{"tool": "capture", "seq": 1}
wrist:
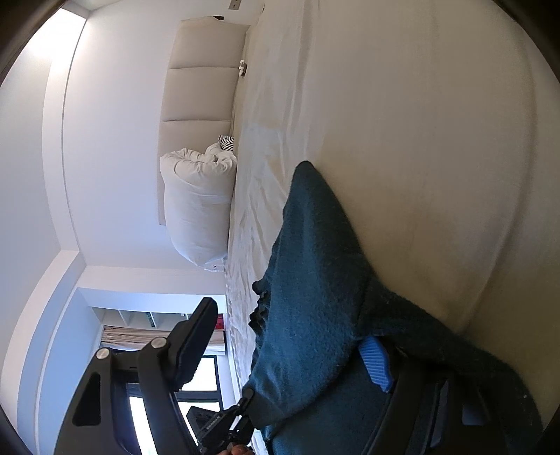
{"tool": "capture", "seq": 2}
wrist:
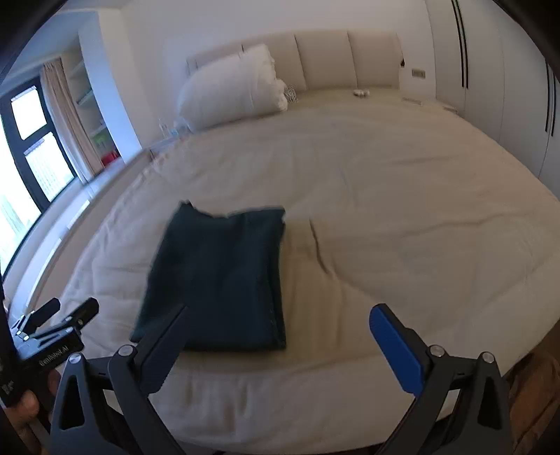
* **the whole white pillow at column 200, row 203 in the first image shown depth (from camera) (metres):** 1.136
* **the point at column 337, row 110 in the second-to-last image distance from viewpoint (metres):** 0.147
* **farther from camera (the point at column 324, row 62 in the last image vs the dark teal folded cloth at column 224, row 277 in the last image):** point at column 324, row 62 in the last image
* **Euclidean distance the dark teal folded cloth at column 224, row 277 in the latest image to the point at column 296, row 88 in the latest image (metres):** 1.962
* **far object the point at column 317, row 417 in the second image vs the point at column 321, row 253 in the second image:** point at column 321, row 253 in the second image
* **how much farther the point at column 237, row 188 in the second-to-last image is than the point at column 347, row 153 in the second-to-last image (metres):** 0.844
